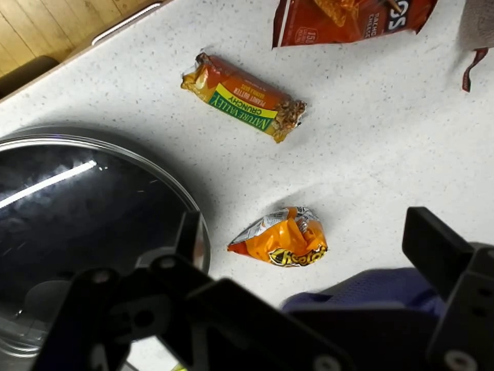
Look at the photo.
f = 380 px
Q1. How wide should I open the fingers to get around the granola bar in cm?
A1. About 4.4 cm

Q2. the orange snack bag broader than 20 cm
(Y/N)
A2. N

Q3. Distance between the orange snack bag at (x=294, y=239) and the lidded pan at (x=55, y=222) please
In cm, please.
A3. About 26.0 cm

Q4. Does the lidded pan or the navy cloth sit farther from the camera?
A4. The navy cloth

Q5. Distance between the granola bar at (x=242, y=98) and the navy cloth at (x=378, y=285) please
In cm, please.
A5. About 35.1 cm

